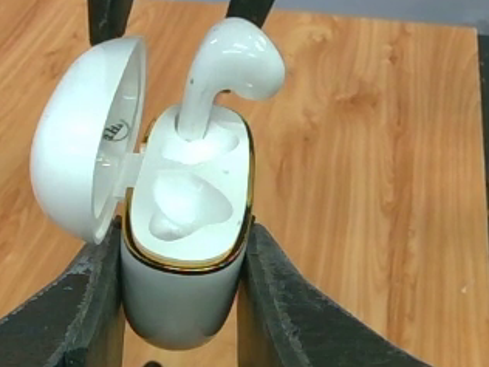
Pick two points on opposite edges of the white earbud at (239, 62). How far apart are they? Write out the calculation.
Actual size: about 2.0 cm
Endpoints: (183, 96), (272, 43)
Size in the image = sqrt((272 - 183)^2 + (96 - 43)^2) = 104 px
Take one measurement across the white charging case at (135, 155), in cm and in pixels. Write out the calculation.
Actual size: about 4.9 cm
Endpoints: (69, 68), (235, 286)
Size in the image = sqrt((235 - 69)^2 + (286 - 68)^2) = 274 px
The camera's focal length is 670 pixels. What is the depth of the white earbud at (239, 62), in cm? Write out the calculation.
Distance = focal length * actual size / size in the image = 670 * 2.0 / 104 = 12.9 cm
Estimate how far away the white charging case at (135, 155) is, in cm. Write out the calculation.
Distance = focal length * actual size / size in the image = 670 * 4.9 / 274 = 12.0 cm
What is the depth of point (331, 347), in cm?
8.3
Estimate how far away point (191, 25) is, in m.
0.76
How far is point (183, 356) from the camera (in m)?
0.44
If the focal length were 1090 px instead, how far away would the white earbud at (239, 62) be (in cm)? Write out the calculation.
Distance = focal length * actual size / size in the image = 1090 * 2.0 / 104 = 21.0 cm
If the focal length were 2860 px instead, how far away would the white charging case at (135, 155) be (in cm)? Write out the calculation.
Distance = focal length * actual size / size in the image = 2860 * 4.9 / 274 = 51.1 cm
